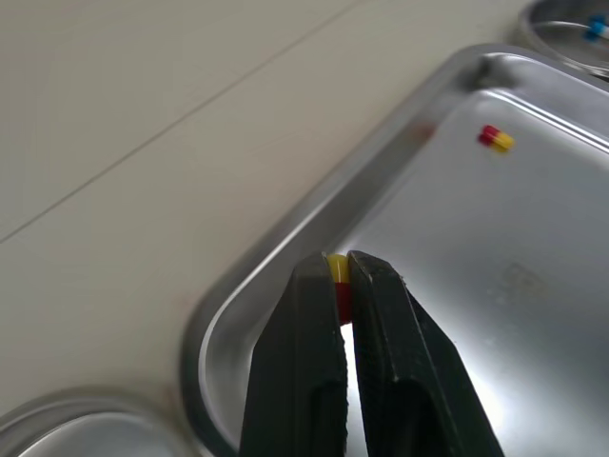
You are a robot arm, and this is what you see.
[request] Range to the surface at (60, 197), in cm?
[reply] 21.4 cm
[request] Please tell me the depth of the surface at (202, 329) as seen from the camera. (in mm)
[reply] 154 mm
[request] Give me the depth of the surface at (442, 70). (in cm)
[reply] 24.3 cm
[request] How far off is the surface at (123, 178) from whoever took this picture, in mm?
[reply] 222 mm
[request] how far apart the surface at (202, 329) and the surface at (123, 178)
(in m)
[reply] 0.119 m
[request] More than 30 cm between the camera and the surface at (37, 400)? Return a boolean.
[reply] False
